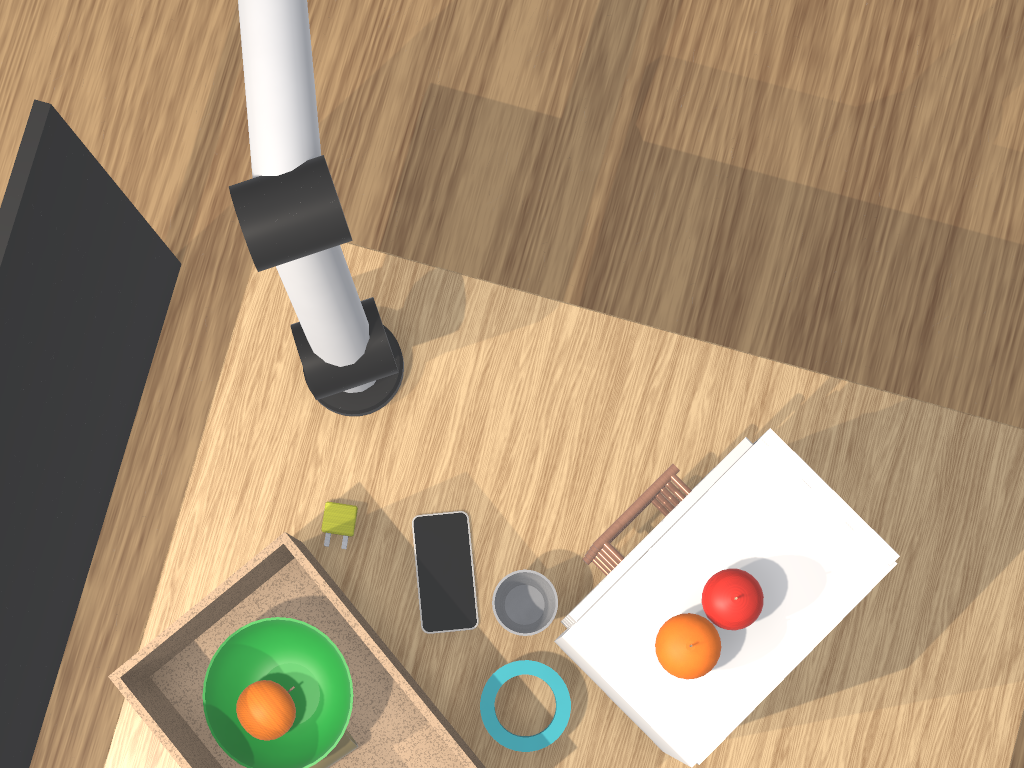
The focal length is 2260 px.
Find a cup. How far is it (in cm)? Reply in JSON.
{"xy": [525, 602], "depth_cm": 280.9}
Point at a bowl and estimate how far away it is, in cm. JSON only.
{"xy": [287, 666], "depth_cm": 274.8}
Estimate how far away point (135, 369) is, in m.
3.452
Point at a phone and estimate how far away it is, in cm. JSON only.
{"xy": [445, 572], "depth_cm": 281.0}
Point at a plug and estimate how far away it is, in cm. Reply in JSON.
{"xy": [339, 521], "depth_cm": 280.9}
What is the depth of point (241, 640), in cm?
272.8
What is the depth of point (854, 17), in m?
3.635
